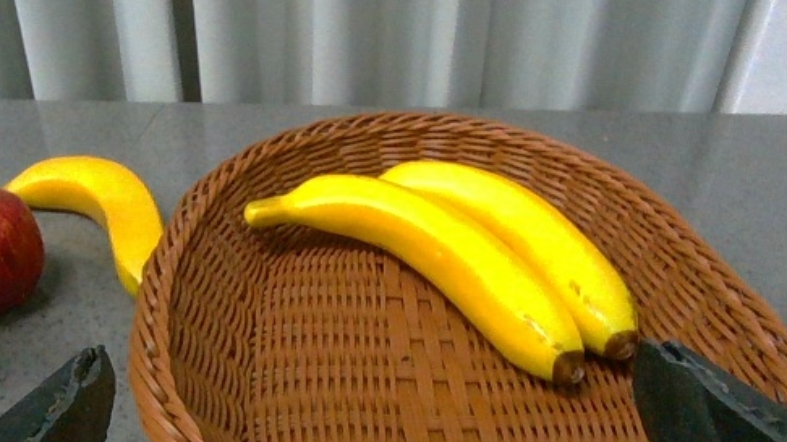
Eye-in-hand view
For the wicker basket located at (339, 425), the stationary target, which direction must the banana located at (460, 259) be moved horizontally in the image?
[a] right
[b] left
[b]
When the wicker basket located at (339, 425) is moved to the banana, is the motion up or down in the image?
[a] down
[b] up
[b]
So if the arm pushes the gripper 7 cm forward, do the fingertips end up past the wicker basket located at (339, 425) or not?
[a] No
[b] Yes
[a]
